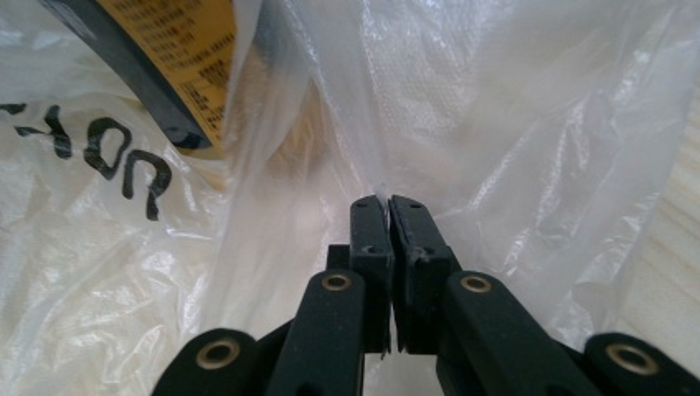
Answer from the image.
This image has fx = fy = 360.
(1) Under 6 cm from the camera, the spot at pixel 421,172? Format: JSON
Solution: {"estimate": false}
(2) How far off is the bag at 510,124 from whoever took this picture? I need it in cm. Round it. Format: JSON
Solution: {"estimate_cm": 13}
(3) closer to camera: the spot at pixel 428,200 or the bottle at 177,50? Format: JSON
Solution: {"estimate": "bottle at 177,50"}
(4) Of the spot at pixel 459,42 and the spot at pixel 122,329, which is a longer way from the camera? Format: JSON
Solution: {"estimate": "spot at pixel 459,42"}
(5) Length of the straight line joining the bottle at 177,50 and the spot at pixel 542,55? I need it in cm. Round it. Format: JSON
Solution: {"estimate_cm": 14}
